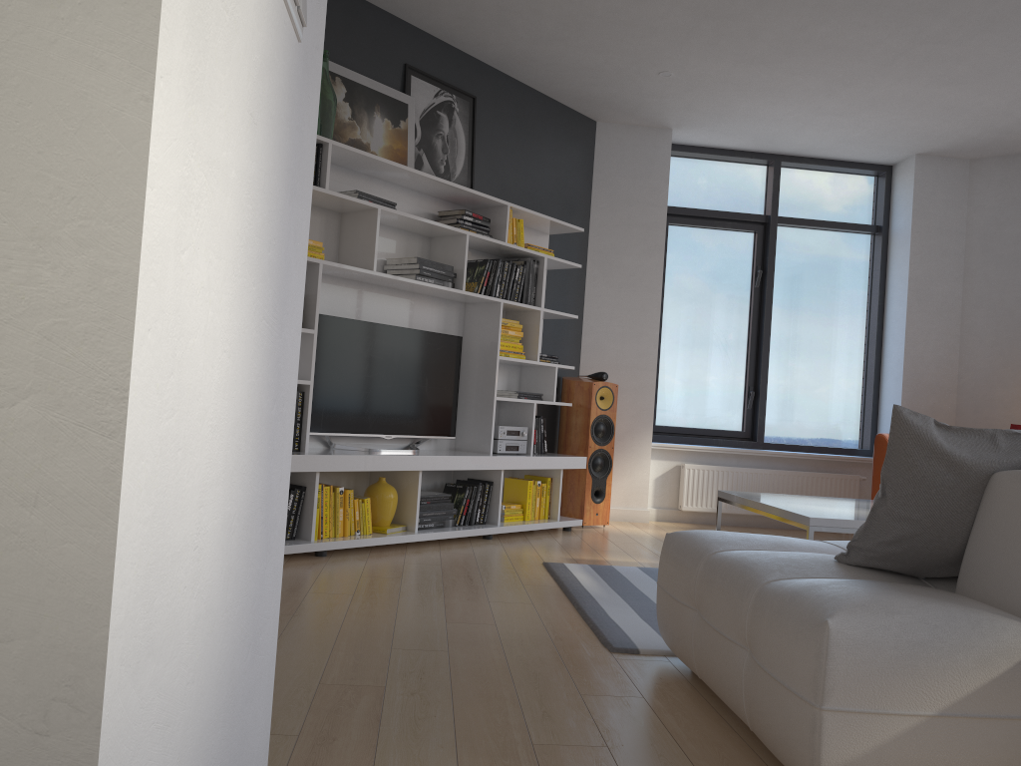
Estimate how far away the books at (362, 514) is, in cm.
462.9
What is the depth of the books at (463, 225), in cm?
538.5
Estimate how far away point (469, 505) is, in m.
5.25
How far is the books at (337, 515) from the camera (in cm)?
447.3
